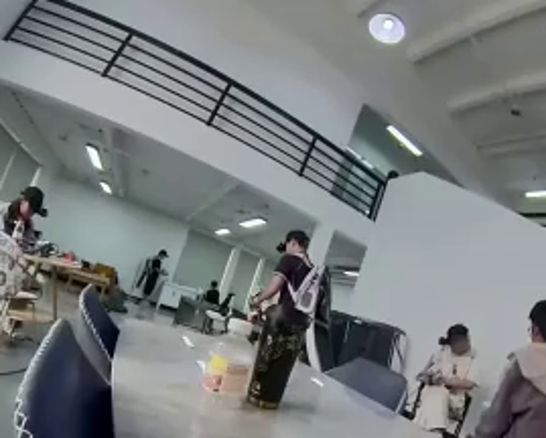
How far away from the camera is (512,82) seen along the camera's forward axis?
181.43 inches

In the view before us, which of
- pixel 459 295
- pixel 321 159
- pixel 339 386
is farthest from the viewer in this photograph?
pixel 321 159

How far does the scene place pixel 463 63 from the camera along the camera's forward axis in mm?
4993

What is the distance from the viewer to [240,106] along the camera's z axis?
15.165 ft

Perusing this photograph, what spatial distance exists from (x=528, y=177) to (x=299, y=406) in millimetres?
8221

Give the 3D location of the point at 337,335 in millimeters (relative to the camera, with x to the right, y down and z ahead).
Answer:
(777, 1432, 3553)

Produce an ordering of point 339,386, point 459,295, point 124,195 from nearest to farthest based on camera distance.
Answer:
point 339,386, point 459,295, point 124,195

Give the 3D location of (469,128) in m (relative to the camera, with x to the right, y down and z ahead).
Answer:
(4.136, -2.248, 6.040)

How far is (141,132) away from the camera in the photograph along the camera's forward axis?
394.6 cm

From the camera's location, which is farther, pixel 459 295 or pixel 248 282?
pixel 248 282

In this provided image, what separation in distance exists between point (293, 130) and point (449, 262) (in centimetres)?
304.0

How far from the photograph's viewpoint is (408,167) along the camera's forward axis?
641.9 cm

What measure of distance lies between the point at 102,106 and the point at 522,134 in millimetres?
7282

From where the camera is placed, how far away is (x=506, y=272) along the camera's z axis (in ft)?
8.409

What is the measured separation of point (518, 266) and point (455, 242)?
2.959ft

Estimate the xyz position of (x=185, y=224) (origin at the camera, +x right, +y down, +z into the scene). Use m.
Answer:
(-2.068, 0.078, 7.586)

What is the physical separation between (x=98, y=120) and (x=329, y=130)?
3340 mm

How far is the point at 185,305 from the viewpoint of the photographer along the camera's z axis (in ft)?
19.919

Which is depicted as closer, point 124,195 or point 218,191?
point 218,191

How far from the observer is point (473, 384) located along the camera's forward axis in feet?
5.876

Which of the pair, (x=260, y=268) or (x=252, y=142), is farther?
(x=260, y=268)

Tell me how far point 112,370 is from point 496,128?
24.559ft

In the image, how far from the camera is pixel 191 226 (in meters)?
7.562
